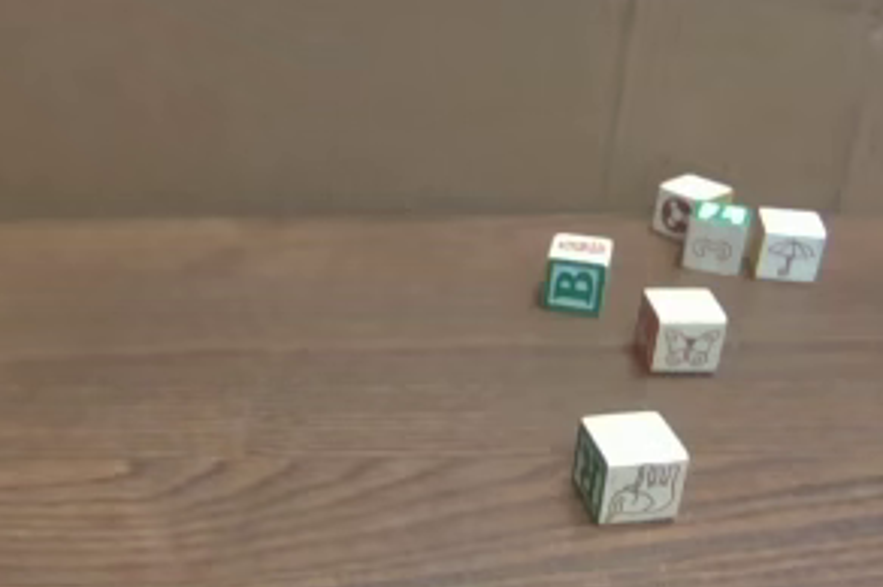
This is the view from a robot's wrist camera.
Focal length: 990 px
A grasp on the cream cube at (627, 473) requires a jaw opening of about 3.8 cm.
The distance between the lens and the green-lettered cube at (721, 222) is 53.0 cm.
